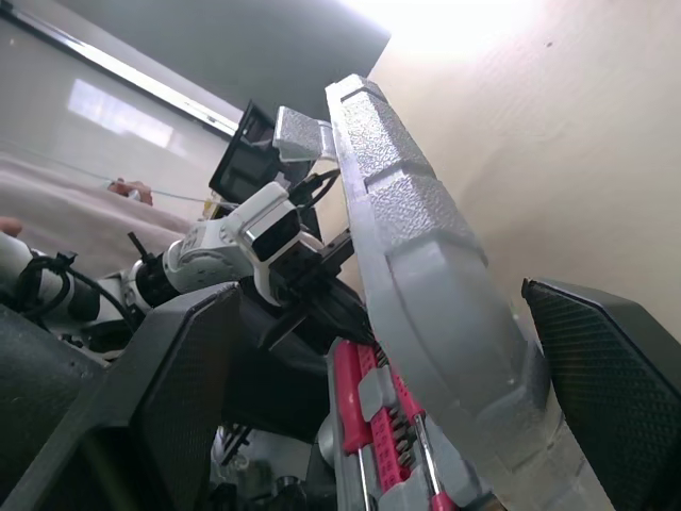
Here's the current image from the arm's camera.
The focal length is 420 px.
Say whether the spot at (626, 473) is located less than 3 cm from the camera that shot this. no
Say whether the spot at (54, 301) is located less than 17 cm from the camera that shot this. no
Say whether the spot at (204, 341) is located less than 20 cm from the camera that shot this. yes
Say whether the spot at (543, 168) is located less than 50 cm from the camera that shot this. yes
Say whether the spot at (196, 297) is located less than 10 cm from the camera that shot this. yes
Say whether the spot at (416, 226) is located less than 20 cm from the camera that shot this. yes
